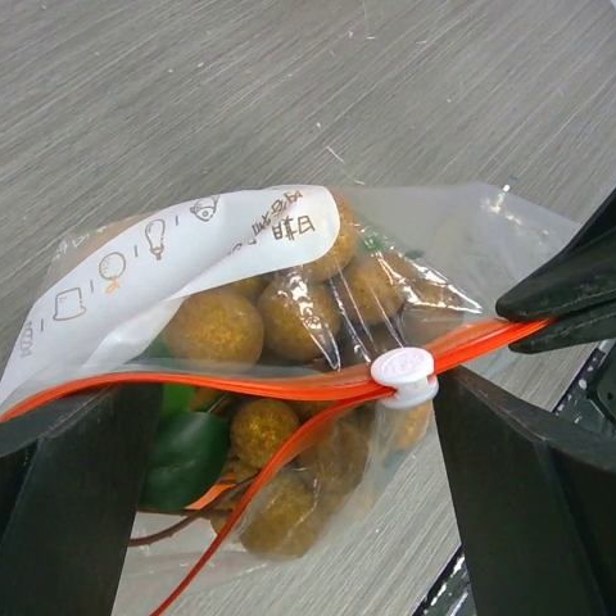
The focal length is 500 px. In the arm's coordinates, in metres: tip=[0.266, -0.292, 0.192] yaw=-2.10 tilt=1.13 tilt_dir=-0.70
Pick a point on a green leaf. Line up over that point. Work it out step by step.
Green leaf: pixel (190, 449)
Going straight down, the gripper lands at: (295, 367)
Error right in the image ≈ -0.029 m
Error up in the image ≈ -0.024 m
Image right, in the arm's axes = (cos(yaw), sin(yaw)) = (cos(-2.10), sin(-2.10)) = (-0.505, -0.863)
Image up, in the arm's axes = (-sin(yaw), cos(yaw)) = (0.863, -0.505)
Move = error right × image right + error up × image up = -0.029 × (-0.505, -0.863) + (-0.024) × (0.863, -0.505) = (-0.006, 0.037) m
Goal = tip + move = (0.266, -0.292) + (-0.006, 0.037) = (0.260, -0.255) m
Length of the move = √((-0.006)² + 0.037²) = 0.037 m
Lined up before the move (within 0.02 m)? 0.037 ≥ 0.02, so no
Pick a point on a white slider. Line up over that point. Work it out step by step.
White slider: pixel (403, 368)
Going straight down, the gripper lands at: (295, 367)
Error right in the image ≈ 0.017 m
Error up in the image ≈ -0.003 m
Image right, in the arm's axes = (cos(yaw), sin(yaw)) = (cos(-2.10), sin(-2.10)) = (-0.505, -0.863)
Image up, in the arm's axes = (-sin(yaw), cos(yaw)) = (0.863, -0.505)
Move = error right × image right + error up × image up = 0.017 × (-0.505, -0.863) + (-0.003) × (0.863, -0.505) = (-0.011, -0.013) m
Goal = tip + move = (0.266, -0.292) + (-0.011, -0.013) = (0.255, -0.305) m
Length of the move = √((-0.011)² + (-0.013)²) = 0.017 m
Lined up before the move (within 0.02 m)? 0.017 < 0.02, so yes
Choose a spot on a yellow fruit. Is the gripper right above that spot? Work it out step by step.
Yellow fruit: pixel (216, 330)
Going straight down, the gripper lands at: (295, 367)
Error right in the image ≈ -0.025 m
Error up in the image ≈ 0.009 m
Image right, in the arm's axes = (cos(yaw), sin(yaw)) = (cos(-2.10), sin(-2.10)) = (-0.505, -0.863)
Image up, in the arm's axes = (-sin(yaw), cos(yaw)) = (0.863, -0.505)
Move = error right × image right + error up × image up = -0.025 × (-0.505, -0.863) + 0.009 × (0.863, -0.505) = (0.020, 0.017) m
Goal = tip + move = (0.266, -0.292) + (0.020, 0.017) = (0.286, -0.275) m
Length of the move = √(0.020² + 0.017²) = 0.026 m
Lined up (within 0.02 m)? 0.026 ≥ 0.02, so no
